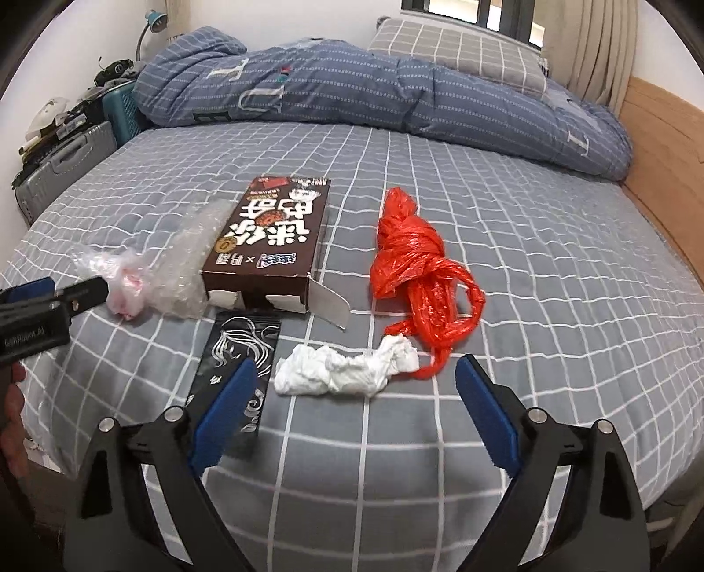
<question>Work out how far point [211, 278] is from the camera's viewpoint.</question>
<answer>18.7 cm</answer>
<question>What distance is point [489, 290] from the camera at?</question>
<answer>25.4 cm</answer>
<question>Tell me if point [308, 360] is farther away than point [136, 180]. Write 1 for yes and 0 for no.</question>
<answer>0</answer>
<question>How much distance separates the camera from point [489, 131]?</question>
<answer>58.3 cm</answer>
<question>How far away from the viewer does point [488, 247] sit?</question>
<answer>30.3 cm</answer>
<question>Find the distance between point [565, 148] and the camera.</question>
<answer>58.3 cm</answer>
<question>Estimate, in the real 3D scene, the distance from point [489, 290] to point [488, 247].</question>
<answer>7.6 cm</answer>
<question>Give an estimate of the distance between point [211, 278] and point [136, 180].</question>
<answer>48.0 cm</answer>
